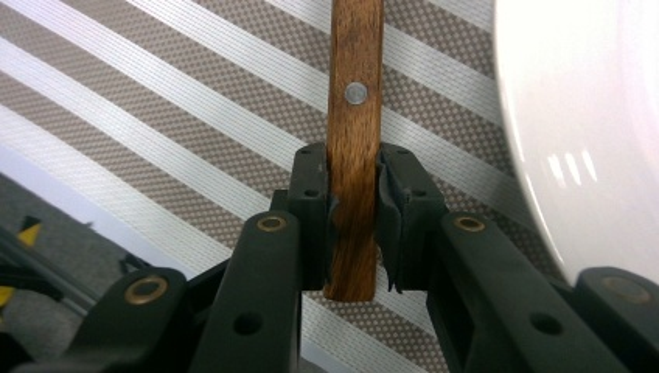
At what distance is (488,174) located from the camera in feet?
0.348

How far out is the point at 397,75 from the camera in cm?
10.8

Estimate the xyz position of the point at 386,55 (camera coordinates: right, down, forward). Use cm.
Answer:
(1.8, -4.2, 10.9)

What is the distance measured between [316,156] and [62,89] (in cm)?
10.8

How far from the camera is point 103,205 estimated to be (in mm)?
129

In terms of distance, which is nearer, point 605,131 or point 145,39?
point 605,131

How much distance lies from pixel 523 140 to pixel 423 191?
2.3cm

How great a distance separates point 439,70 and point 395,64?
0.045 feet

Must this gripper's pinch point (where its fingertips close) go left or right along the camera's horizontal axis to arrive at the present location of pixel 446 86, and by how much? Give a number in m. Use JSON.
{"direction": "right", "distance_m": 0.027}

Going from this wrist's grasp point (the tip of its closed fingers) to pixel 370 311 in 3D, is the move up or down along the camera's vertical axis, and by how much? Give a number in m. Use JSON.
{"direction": "down", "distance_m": 0.040}

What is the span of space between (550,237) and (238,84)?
10.2cm

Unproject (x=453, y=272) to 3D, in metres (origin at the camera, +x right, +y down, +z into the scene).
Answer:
(0.024, 0.017, 0.065)

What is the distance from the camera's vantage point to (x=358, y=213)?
0.096 meters

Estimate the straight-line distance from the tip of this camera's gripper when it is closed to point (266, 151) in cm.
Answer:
3.5

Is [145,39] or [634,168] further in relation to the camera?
[145,39]

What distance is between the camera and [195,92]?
119 millimetres

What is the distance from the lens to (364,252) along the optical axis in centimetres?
9.7

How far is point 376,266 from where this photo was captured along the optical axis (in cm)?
9.8

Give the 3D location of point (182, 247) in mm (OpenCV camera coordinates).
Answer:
(-54, 23, 124)

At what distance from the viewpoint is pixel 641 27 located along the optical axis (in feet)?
0.270

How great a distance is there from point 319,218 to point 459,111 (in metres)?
0.061

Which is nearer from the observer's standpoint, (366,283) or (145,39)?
(366,283)

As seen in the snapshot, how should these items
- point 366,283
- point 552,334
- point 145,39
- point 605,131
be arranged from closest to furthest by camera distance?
point 552,334 < point 605,131 < point 366,283 < point 145,39

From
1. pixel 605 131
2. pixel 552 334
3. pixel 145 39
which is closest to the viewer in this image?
pixel 552 334

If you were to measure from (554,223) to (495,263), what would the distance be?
0.021 m

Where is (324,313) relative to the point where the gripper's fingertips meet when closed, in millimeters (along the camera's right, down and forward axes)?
(-12, 42, 5)

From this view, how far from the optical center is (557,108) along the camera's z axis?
71 mm
